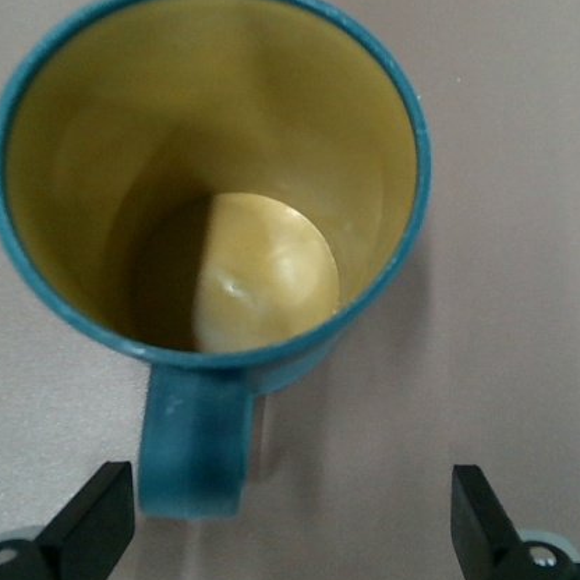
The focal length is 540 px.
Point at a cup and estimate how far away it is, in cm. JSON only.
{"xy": [208, 148], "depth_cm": 16.3}
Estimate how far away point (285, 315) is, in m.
0.183
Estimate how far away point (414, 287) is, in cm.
19.5
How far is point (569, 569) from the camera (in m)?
0.100
